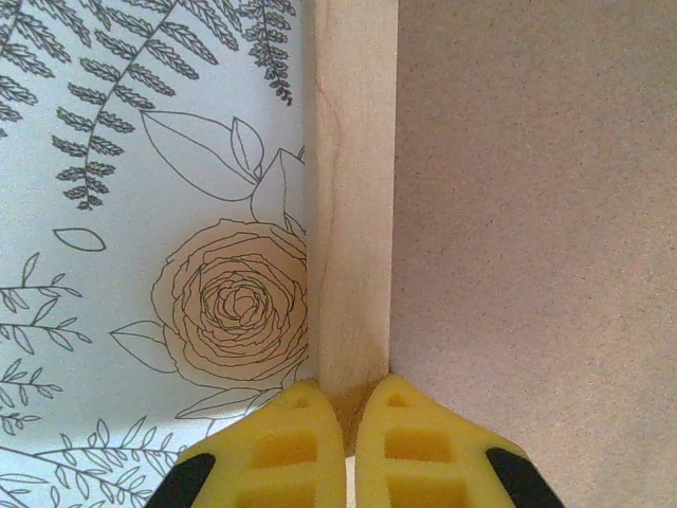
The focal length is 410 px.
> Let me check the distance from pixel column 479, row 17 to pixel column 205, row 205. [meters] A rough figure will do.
Roughly 0.07m
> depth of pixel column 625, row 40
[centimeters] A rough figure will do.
Roughly 10cm
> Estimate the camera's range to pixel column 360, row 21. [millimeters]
Roughly 77mm
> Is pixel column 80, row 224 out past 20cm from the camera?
No
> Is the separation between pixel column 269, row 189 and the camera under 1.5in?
No
